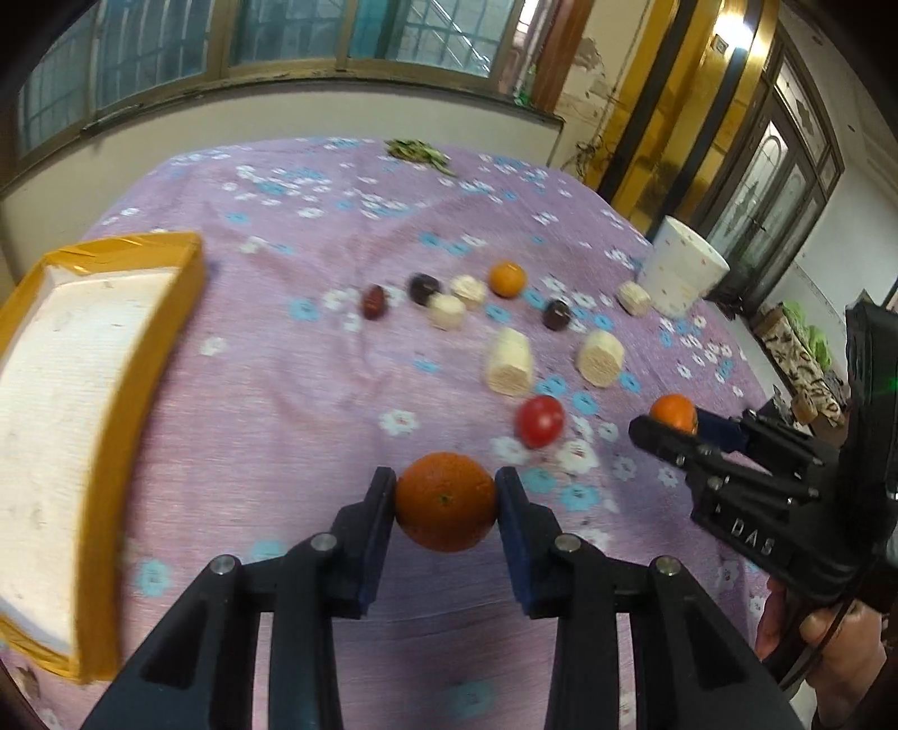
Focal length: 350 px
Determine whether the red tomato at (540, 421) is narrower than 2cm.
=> No.
